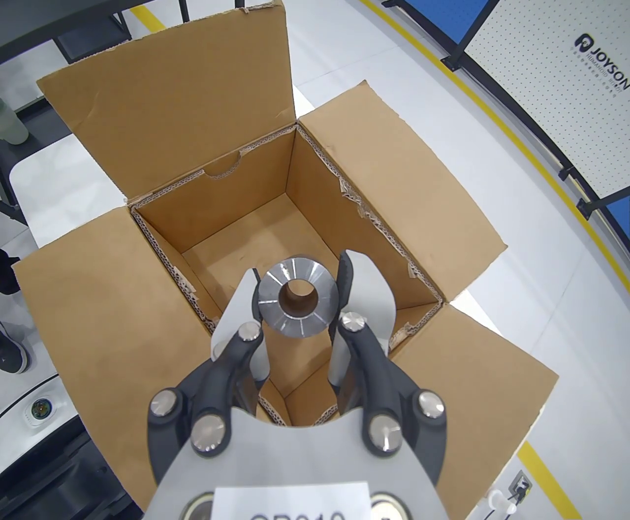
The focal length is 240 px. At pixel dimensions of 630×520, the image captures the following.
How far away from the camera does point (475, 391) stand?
0.727 ft

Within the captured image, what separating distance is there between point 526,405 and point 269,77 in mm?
417

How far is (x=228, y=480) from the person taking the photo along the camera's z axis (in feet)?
0.171

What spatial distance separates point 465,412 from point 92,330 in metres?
0.345

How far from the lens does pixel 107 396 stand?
0.622ft

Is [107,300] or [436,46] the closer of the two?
[107,300]

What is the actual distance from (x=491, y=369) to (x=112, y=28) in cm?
193.4

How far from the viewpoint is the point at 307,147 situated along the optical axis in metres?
0.319

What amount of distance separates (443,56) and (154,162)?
2540 mm

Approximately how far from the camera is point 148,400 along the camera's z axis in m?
0.196

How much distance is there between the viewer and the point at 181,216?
316 millimetres

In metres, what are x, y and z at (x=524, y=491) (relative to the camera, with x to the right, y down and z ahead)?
(1.013, 1.065, 0.979)

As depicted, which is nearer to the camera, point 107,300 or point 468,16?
point 107,300

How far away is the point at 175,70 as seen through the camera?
0.201 metres

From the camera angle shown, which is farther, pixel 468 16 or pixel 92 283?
pixel 468 16

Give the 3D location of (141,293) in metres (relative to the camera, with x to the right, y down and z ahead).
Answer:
(-0.157, 0.030, 0.221)

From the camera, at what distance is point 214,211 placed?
354 mm
